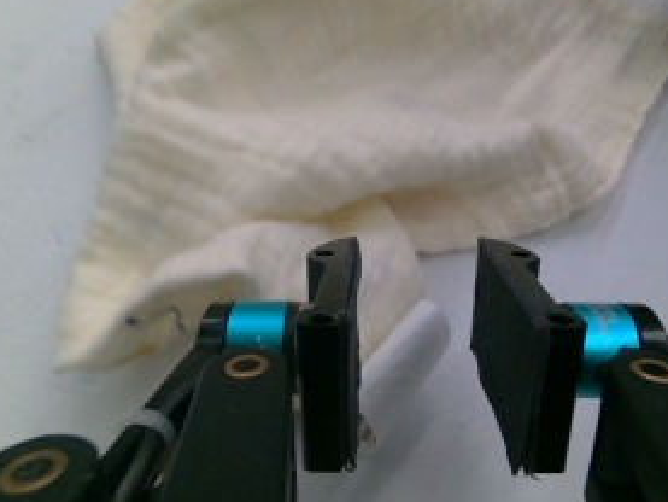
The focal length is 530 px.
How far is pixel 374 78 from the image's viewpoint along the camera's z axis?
0.189 m

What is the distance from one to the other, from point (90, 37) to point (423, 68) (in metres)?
0.138

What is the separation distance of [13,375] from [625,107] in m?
0.234

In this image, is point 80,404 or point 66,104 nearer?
point 80,404

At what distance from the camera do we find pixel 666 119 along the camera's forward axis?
0.210 metres

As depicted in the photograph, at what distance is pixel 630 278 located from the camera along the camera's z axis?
0.543 ft

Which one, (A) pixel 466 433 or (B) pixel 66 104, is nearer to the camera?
(A) pixel 466 433

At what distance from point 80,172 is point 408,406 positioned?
0.434 feet

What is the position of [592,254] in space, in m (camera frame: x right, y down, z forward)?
(0.087, 0.001, 0.171)

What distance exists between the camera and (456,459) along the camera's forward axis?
5.24 inches

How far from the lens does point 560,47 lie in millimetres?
219

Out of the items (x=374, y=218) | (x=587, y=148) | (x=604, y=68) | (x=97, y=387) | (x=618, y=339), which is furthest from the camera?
(x=604, y=68)

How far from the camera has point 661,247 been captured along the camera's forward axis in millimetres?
173

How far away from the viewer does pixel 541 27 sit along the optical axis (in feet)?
0.710

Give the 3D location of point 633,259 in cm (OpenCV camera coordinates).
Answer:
(10.1, 0.3, 17.0)

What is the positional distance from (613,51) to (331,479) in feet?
0.701

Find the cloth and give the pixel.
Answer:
[387,150]

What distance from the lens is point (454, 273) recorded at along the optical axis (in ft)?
0.539
